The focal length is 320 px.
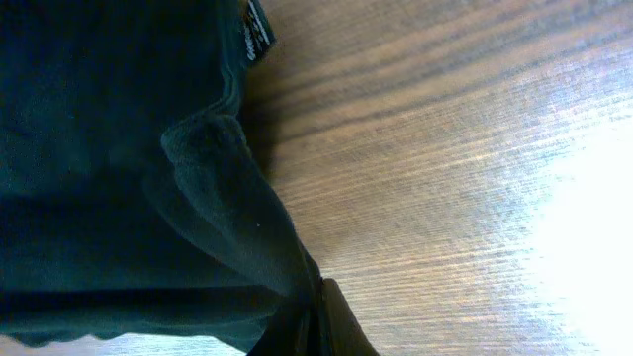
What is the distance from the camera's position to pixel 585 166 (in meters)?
0.119

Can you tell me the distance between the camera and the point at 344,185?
0.496 ft

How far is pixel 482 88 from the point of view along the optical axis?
4.80 inches

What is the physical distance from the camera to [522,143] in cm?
12.3

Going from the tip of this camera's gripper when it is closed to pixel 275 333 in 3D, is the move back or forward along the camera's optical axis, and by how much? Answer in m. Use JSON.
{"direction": "back", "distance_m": 0.033}

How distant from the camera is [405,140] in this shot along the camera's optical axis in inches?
5.38

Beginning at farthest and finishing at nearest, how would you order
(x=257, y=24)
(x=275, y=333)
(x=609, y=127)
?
1. (x=257, y=24)
2. (x=609, y=127)
3. (x=275, y=333)

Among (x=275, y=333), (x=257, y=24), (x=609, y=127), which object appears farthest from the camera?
(x=257, y=24)

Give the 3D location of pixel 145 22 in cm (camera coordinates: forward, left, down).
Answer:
(14.9, 7.9, -7.3)

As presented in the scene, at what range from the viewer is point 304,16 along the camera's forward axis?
0.134 meters

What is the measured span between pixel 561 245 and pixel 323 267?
0.105 metres

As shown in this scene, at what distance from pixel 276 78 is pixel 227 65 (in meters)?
0.024

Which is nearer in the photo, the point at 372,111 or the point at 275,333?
the point at 275,333

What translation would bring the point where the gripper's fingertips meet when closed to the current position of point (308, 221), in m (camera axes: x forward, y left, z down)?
(0.068, 0.003, -0.013)

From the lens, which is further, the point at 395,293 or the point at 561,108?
the point at 395,293

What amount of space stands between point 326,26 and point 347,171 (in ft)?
0.207

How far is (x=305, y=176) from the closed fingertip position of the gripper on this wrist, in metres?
0.071

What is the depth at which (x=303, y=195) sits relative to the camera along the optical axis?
0.159 metres

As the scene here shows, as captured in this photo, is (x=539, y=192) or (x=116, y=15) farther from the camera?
(x=116, y=15)

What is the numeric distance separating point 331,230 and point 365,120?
0.057m

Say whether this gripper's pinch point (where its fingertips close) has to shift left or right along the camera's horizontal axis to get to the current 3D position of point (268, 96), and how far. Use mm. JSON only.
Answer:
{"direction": "left", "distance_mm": 21}

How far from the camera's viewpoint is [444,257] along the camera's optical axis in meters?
0.147

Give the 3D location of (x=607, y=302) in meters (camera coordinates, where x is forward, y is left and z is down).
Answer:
(0.130, -0.120, 0.051)

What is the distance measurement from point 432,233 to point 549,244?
46 millimetres

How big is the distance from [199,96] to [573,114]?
15.7 centimetres

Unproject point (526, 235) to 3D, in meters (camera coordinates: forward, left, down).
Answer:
(0.133, -0.089, 0.024)

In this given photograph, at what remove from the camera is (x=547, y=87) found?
4.55 inches
